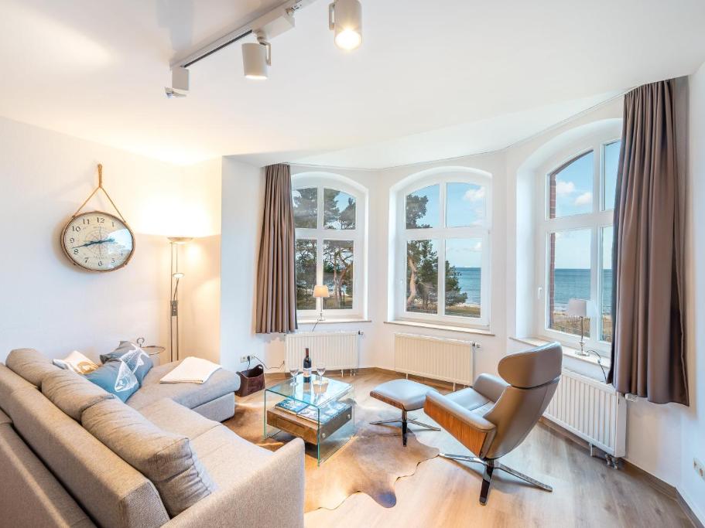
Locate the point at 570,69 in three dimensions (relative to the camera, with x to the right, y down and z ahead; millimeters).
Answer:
(1267, -1129, 1910)

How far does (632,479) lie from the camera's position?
2268 mm

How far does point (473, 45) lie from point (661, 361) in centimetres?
218

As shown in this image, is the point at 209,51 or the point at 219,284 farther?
the point at 219,284

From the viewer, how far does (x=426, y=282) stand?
436 centimetres

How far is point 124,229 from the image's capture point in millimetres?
3269

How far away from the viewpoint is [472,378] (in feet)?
12.0

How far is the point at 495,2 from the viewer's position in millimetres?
1403

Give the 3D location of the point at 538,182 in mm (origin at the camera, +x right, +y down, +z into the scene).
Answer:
(1975, -865, 3493)

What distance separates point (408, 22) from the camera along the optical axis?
152 centimetres

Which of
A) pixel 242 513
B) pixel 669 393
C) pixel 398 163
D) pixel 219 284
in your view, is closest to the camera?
pixel 242 513

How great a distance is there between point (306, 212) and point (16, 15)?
10.5ft

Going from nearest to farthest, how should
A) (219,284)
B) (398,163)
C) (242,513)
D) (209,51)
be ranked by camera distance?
(242,513)
(209,51)
(219,284)
(398,163)

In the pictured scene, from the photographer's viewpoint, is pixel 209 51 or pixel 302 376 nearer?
pixel 209 51

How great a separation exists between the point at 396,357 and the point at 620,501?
2.35 meters

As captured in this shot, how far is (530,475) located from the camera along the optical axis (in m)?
2.31

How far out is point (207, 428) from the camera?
2.04 meters

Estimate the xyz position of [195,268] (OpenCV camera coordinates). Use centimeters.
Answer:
(-182, 6, 370)

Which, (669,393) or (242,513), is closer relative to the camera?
(242,513)

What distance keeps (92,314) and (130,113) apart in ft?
6.32

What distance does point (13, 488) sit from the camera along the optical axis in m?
1.29

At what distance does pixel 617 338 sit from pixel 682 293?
1.52 feet

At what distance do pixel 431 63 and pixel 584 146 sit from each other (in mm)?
2042
